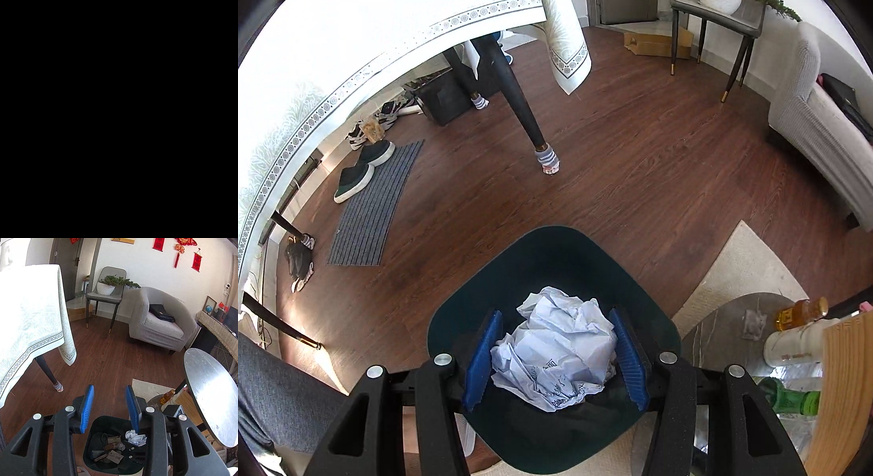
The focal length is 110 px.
the crumpled white paper at (135,437)–the armchair at (158,324) distance (centimetres): 105
camera depth of the crumpled white paper at (135,437) (centimetres): 23
more remote of the dark leg at (48,370) and the armchair at (158,324): armchair
